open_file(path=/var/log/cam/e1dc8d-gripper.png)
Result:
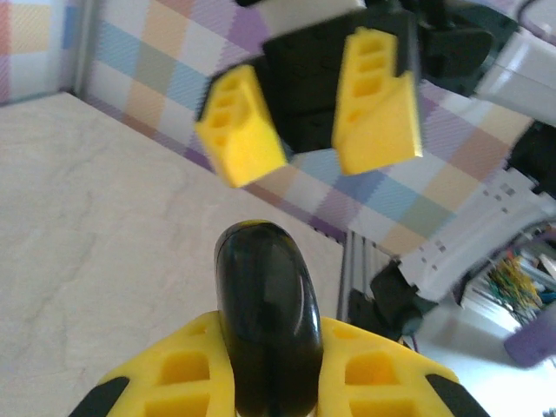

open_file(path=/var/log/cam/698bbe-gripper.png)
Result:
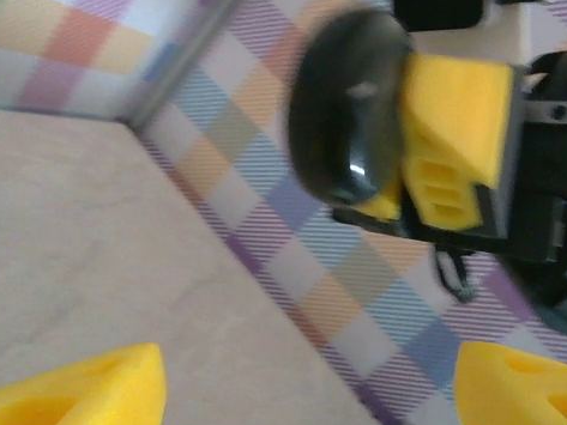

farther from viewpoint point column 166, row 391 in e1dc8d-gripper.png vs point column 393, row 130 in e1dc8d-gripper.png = point column 393, row 130 in e1dc8d-gripper.png
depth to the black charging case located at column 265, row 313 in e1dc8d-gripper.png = 6.6 centimetres
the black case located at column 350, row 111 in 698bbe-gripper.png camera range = 9.9 centimetres
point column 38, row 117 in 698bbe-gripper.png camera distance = 70.7 centimetres
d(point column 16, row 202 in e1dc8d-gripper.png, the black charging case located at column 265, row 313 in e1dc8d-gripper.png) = 54.4 centimetres
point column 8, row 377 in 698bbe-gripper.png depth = 40.5 centimetres
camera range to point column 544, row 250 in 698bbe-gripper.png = 16.1 centimetres
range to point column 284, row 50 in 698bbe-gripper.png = 81.9 centimetres
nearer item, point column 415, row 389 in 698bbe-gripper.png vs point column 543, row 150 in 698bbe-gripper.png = point column 543, row 150 in 698bbe-gripper.png
